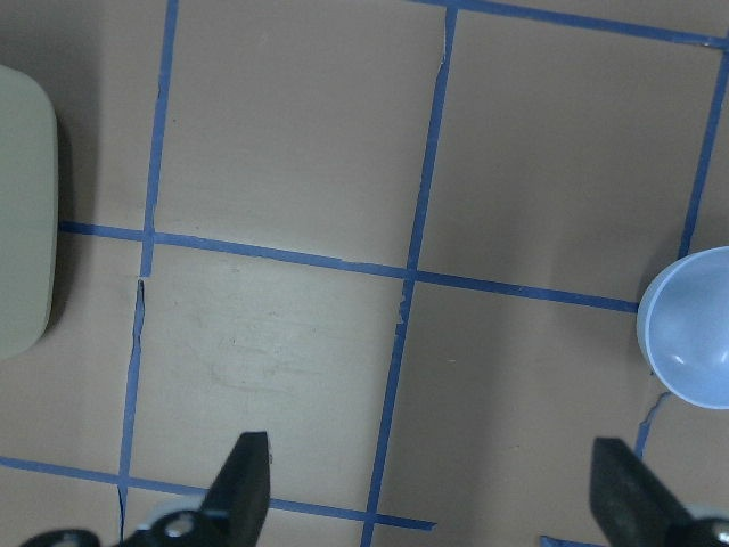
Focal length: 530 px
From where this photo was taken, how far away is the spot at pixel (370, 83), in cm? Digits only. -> 46.5
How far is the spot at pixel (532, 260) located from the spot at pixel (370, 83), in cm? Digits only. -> 21.5
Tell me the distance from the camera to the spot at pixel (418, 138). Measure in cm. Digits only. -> 47.0
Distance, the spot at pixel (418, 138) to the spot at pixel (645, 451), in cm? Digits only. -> 36.5
